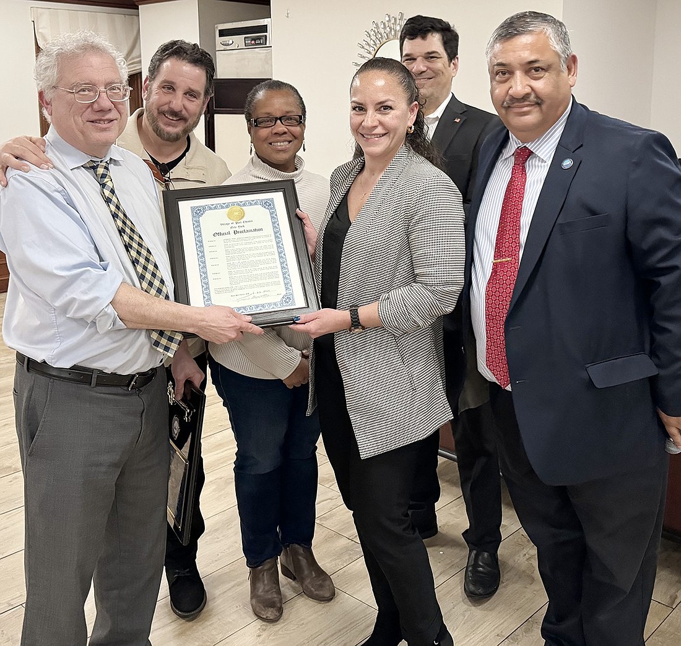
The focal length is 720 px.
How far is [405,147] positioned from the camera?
182cm

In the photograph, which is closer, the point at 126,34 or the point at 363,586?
the point at 363,586

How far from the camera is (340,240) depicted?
5.97 ft

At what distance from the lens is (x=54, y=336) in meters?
1.60

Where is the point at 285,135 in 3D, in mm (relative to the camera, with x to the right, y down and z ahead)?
(-159, -543, 2090)

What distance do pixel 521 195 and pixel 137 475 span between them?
1.17m

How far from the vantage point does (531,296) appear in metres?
1.63

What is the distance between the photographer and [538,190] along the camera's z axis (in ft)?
5.53

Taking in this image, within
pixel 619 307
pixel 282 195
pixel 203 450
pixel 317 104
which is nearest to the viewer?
pixel 619 307

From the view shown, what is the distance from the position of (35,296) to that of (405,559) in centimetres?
110

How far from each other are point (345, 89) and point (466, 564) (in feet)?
13.6

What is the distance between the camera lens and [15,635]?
2.22 metres

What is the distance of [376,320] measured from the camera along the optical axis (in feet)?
5.68

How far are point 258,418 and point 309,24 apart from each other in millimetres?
4567

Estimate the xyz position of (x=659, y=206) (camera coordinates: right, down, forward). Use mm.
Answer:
(664, -242, 1499)

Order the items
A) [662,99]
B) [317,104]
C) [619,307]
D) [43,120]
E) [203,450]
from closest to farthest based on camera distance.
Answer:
[619,307], [203,450], [662,99], [317,104], [43,120]

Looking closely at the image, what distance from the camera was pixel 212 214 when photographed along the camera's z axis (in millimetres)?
1897

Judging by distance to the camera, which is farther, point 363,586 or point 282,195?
point 363,586

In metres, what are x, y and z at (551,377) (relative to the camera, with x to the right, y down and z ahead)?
(0.48, 0.12, 1.64)

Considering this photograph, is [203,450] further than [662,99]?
No

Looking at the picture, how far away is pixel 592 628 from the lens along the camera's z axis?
72.6 inches

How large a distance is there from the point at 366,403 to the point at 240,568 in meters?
1.17

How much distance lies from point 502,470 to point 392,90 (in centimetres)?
106
